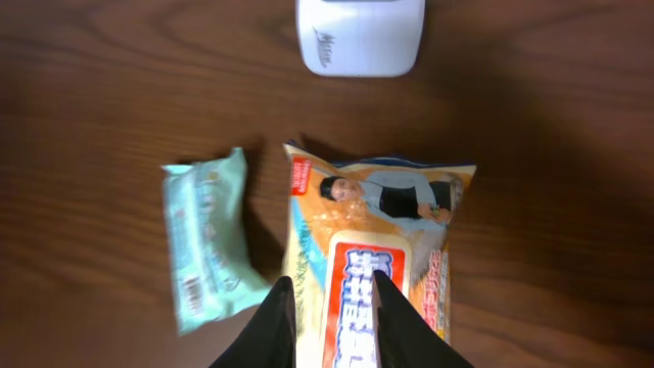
The spot at pixel <495, 324> has a depth from the camera of 225 mm.
The estimated depth of the spot at pixel <548, 57> from the camera is 269 mm.
Taking depth into account, the spot at pixel <115, 186> and the spot at pixel <548, 57> are 373 mm apart.
The distance from the camera to the spot at pixel <162, 106> exceeds that to the spot at pixel <596, 326> by 69 mm.
